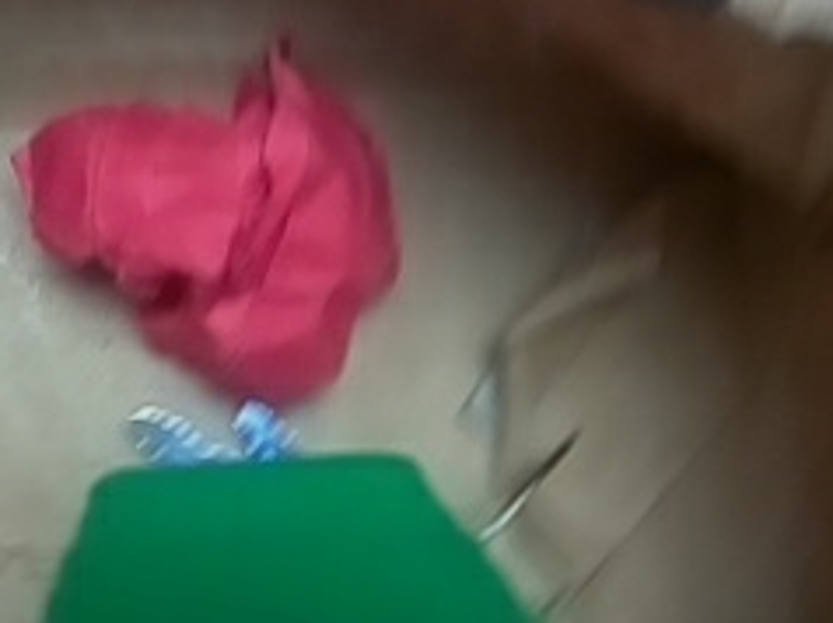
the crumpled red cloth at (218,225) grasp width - 46mm
